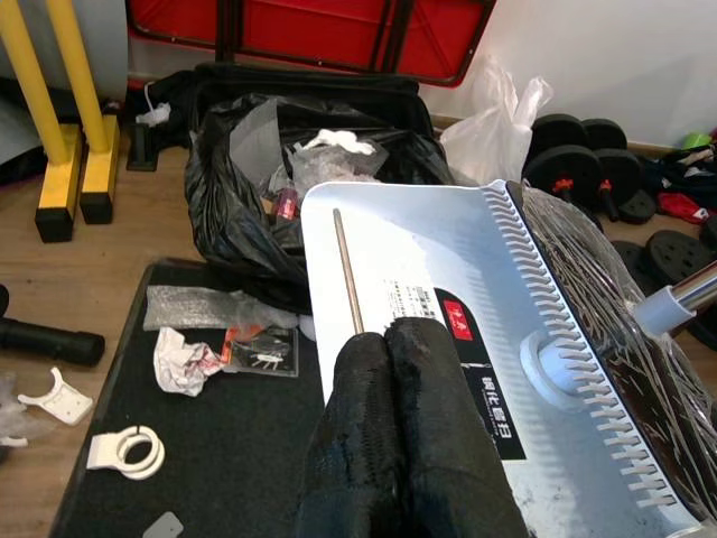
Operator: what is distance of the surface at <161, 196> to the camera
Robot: 103.5 centimeters
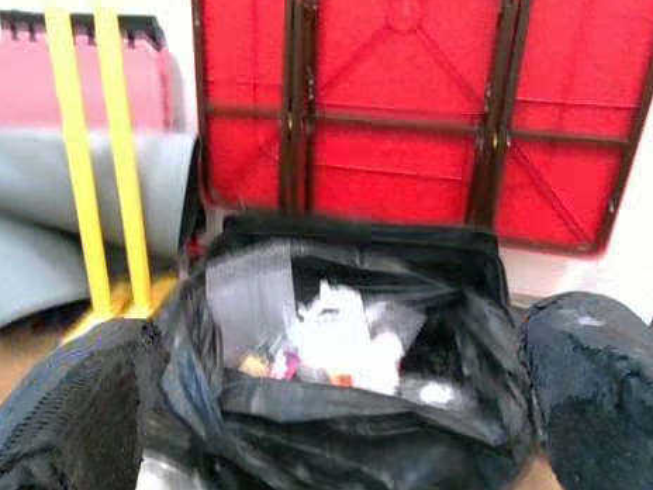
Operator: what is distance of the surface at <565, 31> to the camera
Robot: 102.5 centimeters
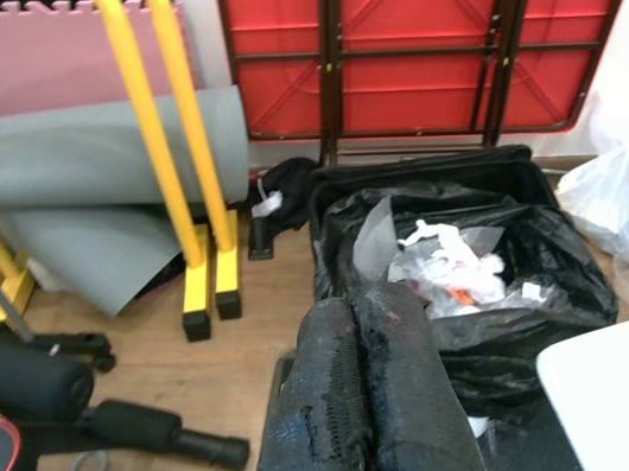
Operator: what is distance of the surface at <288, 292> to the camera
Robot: 114.7 centimeters
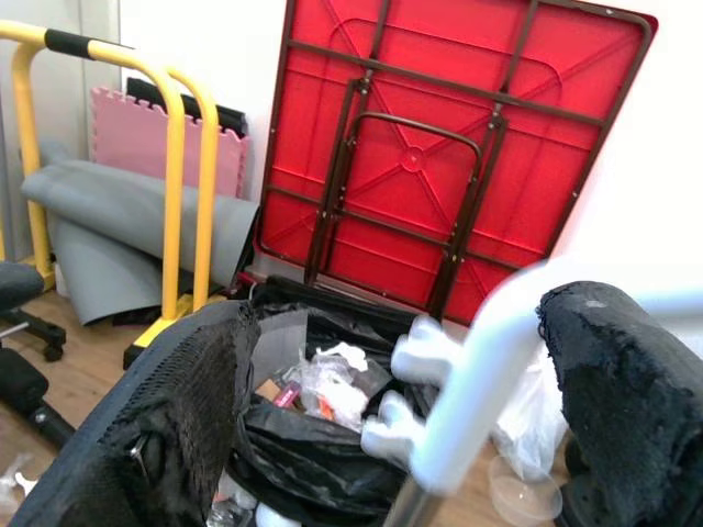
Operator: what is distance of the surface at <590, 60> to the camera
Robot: 101.7 centimeters
